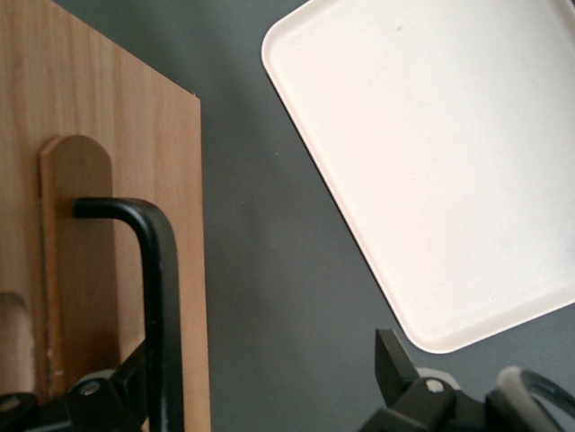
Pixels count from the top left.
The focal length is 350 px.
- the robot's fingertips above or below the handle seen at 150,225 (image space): below
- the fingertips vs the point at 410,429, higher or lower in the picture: higher
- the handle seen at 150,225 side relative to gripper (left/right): left
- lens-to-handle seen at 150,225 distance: 12 centimeters
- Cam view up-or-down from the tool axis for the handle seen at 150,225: up
